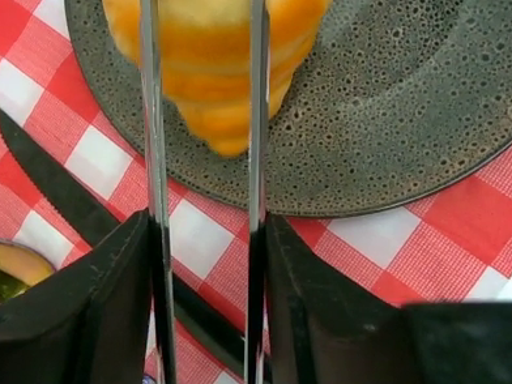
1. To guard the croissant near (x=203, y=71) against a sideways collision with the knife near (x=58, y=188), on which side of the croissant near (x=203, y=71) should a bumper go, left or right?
left
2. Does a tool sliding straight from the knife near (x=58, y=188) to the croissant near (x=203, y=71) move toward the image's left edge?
no
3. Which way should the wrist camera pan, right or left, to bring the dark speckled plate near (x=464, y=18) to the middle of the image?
right
